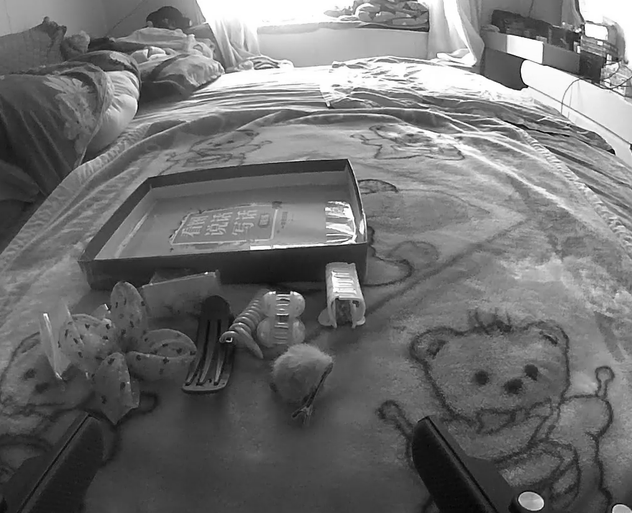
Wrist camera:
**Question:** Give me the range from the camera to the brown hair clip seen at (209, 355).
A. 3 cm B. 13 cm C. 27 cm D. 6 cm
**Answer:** C.

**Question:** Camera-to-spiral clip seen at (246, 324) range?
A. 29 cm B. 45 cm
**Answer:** A.

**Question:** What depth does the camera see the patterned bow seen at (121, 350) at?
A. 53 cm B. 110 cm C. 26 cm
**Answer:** C.

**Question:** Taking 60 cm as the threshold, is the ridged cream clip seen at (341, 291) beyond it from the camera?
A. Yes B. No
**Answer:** B.

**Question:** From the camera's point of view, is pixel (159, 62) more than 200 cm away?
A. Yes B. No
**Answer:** B.

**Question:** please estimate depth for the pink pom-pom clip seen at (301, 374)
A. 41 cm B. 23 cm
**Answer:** B.

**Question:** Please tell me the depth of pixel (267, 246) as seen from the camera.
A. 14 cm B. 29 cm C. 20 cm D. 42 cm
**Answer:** D.

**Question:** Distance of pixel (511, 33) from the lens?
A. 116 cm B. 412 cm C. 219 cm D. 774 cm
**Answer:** C.

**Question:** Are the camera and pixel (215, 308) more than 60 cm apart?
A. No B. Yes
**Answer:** A.

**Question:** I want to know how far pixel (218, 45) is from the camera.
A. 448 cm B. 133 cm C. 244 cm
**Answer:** C.

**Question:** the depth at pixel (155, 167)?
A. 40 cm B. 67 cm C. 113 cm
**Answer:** B.

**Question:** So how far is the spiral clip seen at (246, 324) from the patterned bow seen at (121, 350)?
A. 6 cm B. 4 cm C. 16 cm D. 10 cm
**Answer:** D.

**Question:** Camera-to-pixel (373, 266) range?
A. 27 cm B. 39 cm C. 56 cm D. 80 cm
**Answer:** B.

